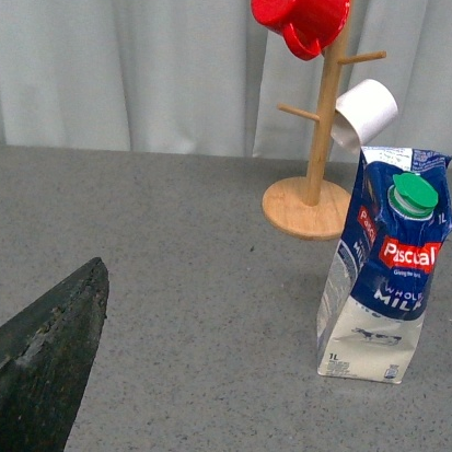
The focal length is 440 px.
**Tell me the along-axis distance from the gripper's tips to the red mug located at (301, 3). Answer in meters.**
0.341 m

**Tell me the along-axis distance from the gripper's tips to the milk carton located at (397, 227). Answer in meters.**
0.159 m

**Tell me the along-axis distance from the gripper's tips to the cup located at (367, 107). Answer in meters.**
0.414 m

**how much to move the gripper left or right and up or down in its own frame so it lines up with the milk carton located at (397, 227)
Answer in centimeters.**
9.0 cm to the right, 9.4 cm down

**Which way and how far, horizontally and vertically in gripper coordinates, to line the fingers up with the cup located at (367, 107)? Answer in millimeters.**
133 mm to the right, 99 mm down

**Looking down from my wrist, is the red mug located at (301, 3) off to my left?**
Nope

